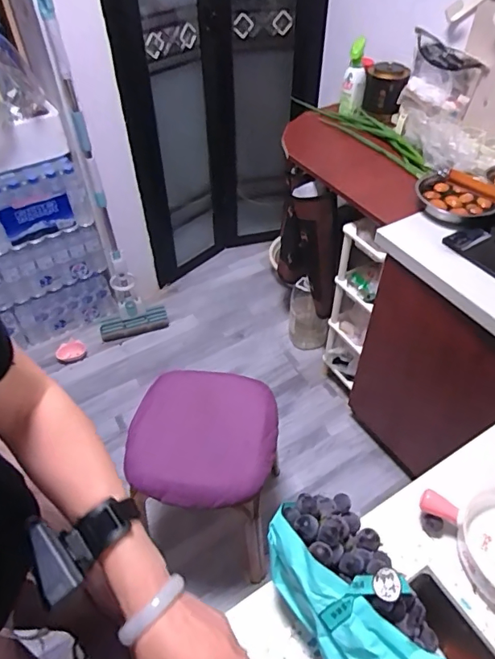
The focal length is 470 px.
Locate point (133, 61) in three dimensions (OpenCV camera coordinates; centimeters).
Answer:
(-35.3, -83.1, 142.6)

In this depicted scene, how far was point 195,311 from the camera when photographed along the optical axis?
6.469 ft

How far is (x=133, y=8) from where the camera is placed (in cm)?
129.4

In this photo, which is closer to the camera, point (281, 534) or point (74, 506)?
point (74, 506)

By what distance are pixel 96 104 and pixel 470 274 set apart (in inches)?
45.78

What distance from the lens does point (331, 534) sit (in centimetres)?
51.1

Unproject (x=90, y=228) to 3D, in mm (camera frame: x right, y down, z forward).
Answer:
(-558, -361, 1660)

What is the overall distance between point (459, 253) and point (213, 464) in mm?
710

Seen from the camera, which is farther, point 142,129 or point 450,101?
point 142,129

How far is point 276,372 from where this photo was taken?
1766 mm

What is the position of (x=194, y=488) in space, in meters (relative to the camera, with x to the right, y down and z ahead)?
(-0.108, 0.324, 0.966)

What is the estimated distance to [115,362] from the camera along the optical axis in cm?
177.4

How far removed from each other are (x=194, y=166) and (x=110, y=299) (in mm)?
641

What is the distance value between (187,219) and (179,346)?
54.3cm

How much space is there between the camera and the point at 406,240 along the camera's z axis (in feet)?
3.515

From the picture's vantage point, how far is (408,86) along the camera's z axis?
1336mm

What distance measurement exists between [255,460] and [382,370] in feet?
1.894

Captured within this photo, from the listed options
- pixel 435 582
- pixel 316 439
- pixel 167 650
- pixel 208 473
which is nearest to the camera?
pixel 167 650

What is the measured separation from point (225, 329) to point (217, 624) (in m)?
1.494

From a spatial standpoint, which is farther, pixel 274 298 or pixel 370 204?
pixel 274 298

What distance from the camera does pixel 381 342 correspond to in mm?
1341

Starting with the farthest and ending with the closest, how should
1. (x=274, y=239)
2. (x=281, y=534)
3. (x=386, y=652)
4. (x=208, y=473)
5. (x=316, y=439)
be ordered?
(x=274, y=239) → (x=316, y=439) → (x=208, y=473) → (x=281, y=534) → (x=386, y=652)

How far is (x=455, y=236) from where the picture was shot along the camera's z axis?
1061 millimetres
